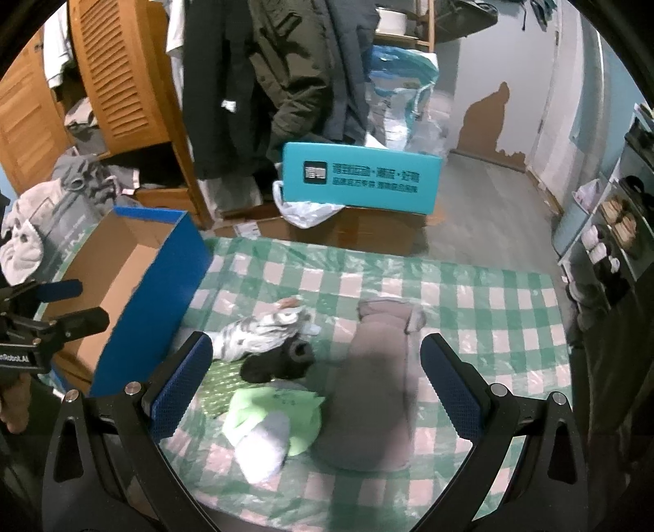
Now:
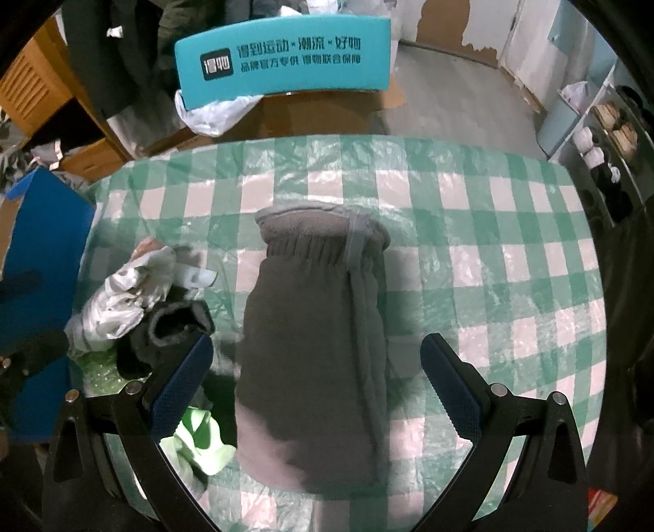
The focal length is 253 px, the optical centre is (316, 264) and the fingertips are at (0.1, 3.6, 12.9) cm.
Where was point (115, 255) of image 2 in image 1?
[240, 300]
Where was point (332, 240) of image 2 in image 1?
[401, 318]
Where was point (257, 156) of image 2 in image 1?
[353, 261]
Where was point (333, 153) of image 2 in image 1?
[398, 268]
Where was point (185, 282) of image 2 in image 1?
[303, 329]
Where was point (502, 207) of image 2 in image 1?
[496, 306]
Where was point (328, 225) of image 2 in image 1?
[401, 310]
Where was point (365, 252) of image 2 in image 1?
[416, 327]
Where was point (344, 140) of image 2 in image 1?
[406, 261]
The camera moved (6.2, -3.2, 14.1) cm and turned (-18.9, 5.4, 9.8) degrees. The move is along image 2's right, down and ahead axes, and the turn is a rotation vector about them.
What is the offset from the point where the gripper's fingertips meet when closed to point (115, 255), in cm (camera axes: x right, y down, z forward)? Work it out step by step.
In image 1: (240, 300)
Lens distortion: too large to triangulate
Depth by eye ≈ 19.4 cm
Right of the camera ≈ -20.1 cm
Down from the camera ≈ -1.0 cm
From the fingertips = (right, down, depth) − fingertips = (-20.1, -1.0, 19.4) − (0.1, 3.6, 12.9) = (-20.2, -4.6, 6.5) cm
Would the fingertips close on that exact spot? no
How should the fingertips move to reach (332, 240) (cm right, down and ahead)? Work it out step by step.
In image 1: (401, 318)
Lens distortion: too large to triangulate
Depth by eye ≈ 13.7 cm
Right of the camera = (x − centre x) × depth / focal length = (332 − 316) × 13.7 / 253 = 0.9 cm
Down from the camera = (y − centre y) × depth / focal length = (240 − 264) × 13.7 / 253 = -1.3 cm
From the fingertips = (right, down, depth) − fingertips = (0.9, -1.3, 13.7) − (0.1, 3.6, 12.9) = (0.8, -4.9, 0.8) cm
Would the fingertips close on that exact spot? no
